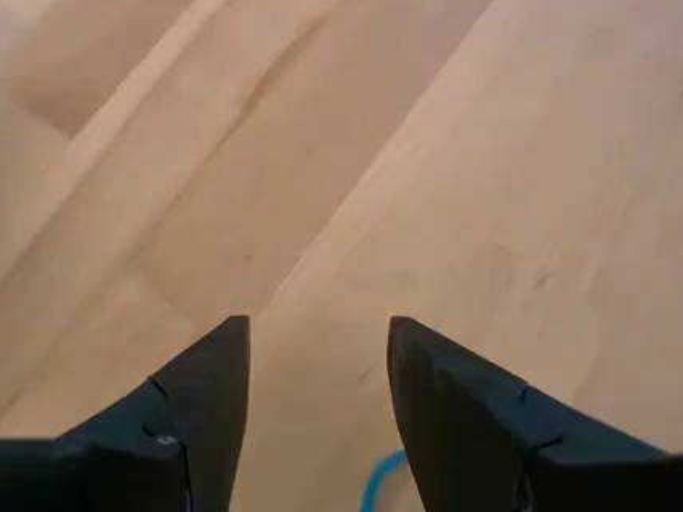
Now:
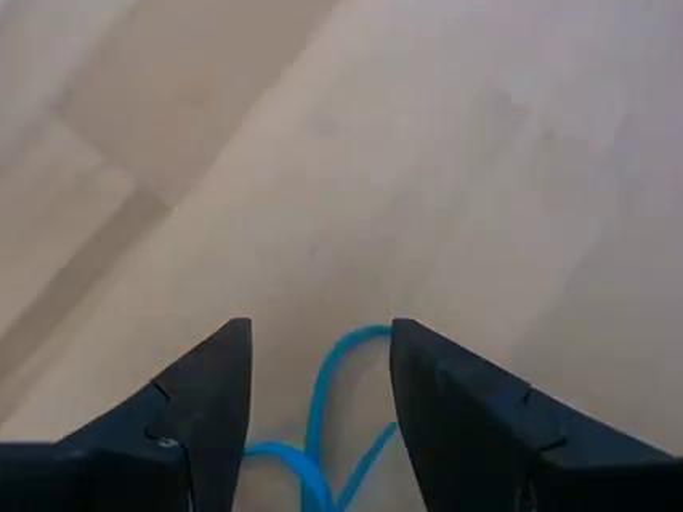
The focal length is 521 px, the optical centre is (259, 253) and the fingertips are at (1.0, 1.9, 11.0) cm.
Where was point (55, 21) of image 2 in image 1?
[130, 187]
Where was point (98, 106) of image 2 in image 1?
[165, 260]
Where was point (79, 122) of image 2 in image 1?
[150, 274]
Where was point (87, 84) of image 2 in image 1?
[156, 241]
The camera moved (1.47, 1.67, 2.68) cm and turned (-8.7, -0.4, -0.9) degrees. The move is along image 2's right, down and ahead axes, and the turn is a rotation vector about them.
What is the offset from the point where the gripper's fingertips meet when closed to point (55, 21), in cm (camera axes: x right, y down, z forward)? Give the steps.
In image 1: (130, 187)
Lens distortion: small
Without the rotation = (130, 187) rotated by (8.7, 0.4, 0.9) degrees = (132, 103)
Shift in y = 103 - 21 = 82 px
Pixels from centre = 103 - 253 = -150 px
Depth = (focal length · move down - pixels from centre · move ahead) / shift = (521 · 1.67 - (-150) · 2.68) / 82 = (870.07 - (-402)) / 82 = 1272.07 / 82 = 15.5 cm
Right of the camera = (x - centre x) · depth / focal length = (55 - 259) · 15.5 / 521 = -6.1 cm
Down from the camera = (y - centre y) · depth / focal length = (21 - 253) · 15.5 / 521 = -6.9 cm
From the fingertips = (right, down, depth) - fingertips = (-6.1, -6.9, 15.5) - (1.0, 1.9, 11.0) = (-7.1, -8.8, 4.5) cm
Between the fingers? no
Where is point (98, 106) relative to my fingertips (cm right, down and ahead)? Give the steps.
In image 1: (165, 260)
Lens distortion: small
Without the rotation = (165, 260) rotated by (8.7, 0.4, 0.9) degrees = (168, 179)
Shift in y = 179 - 106 = 73 px
Pixels from centre = 179 - 253 = -74 px
Depth = (focal length · move down - pixels from centre · move ahead) / shift = (521 · 1.67 - (-74) · 2.68) / 73 = (870.07 - (-198.32)) / 73 = 1068.39 / 73 = 14.6 cm
Right of the camera = (x - centre x) · depth / focal length = (98 - 259) · 14.6 / 521 = -4.5 cm
Down from the camera = (y - centre y) · depth / focal length = (106 - 253) · 14.6 / 521 = -4.1 cm
From the fingertips = (right, down, depth) - fingertips = (-4.5, -4.1, 14.6) - (1.0, 1.9, 11.0) = (-5.5, -6.0, 3.6) cm
Between the fingers? no
